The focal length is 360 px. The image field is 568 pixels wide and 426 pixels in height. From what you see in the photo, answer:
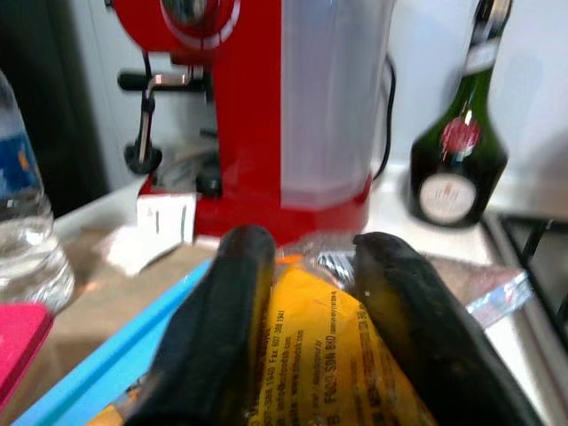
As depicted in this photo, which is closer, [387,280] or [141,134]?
[387,280]

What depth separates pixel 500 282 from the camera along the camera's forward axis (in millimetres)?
96

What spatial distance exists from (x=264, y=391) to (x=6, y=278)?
0.887 ft

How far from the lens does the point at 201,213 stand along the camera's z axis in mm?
378

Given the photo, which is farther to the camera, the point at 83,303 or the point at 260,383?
the point at 83,303

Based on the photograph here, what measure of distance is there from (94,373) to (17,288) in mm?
179

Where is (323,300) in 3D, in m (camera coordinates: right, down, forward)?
(0.010, 0.022, 0.087)

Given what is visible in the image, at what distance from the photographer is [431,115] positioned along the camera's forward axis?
18.11 inches

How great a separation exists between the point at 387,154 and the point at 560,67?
0.683 feet

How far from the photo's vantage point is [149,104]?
38.1 centimetres

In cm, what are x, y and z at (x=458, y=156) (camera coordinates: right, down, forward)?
(18.1, -5.5, 36.9)

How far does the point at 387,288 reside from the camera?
0.076 metres

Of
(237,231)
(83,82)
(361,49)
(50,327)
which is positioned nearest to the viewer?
(237,231)

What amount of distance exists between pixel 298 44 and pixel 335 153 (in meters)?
0.098

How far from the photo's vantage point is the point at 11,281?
0.843 feet

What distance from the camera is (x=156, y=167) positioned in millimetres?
450

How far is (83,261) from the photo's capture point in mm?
349

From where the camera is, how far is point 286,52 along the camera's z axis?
0.955 feet

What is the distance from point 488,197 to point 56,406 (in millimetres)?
404

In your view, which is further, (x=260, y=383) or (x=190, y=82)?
(x=190, y=82)

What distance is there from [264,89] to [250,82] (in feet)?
0.046

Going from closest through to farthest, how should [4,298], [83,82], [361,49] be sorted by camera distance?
[4,298], [361,49], [83,82]

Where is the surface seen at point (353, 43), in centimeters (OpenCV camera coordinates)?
(5.8, -13.8, 29.6)
